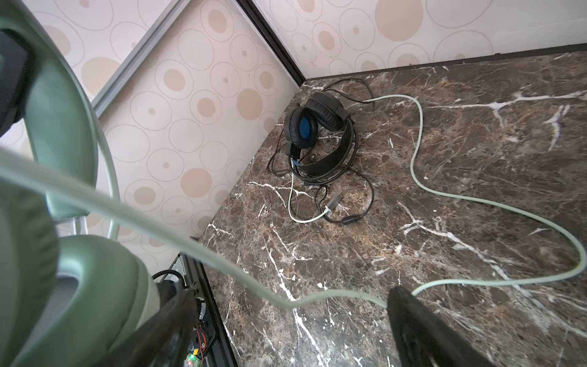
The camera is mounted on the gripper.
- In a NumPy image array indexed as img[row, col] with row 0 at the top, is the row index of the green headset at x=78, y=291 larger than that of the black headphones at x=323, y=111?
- yes
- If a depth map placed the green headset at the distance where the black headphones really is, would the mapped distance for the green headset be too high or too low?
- too high
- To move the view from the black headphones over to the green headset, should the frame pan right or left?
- left
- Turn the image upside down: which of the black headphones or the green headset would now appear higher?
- the green headset
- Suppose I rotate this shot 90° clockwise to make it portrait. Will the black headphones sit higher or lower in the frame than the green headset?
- lower
